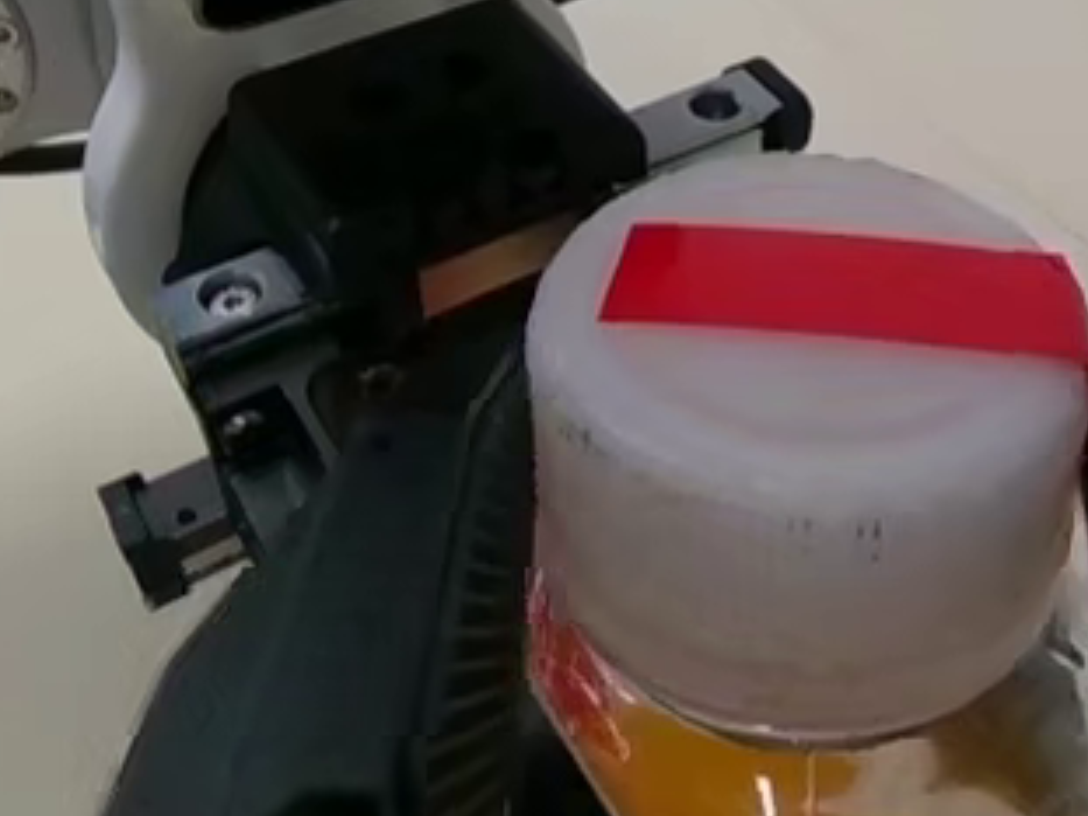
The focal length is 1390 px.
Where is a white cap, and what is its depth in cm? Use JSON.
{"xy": [806, 530], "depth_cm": 8.3}
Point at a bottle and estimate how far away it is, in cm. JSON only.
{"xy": [823, 670], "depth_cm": 8.9}
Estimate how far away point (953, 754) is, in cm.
10.3
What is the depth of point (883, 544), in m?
0.08
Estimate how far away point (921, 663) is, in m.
0.09
